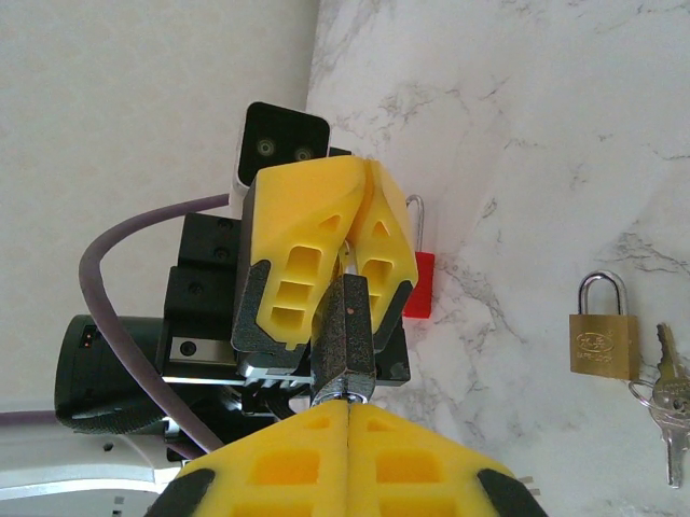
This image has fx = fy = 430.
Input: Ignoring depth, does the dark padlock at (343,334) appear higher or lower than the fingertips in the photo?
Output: higher
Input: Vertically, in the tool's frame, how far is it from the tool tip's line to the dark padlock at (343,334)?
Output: up by 1.5 cm
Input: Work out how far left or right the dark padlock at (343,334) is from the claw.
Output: left by 0.1 cm
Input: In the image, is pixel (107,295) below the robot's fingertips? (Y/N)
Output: N
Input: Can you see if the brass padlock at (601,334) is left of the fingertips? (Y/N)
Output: N
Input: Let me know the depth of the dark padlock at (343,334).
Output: 10.0 cm
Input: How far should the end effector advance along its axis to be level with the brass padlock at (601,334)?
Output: 6.8 cm
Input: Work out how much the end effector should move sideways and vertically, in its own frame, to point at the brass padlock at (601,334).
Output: right by 9.8 cm and down by 2.2 cm
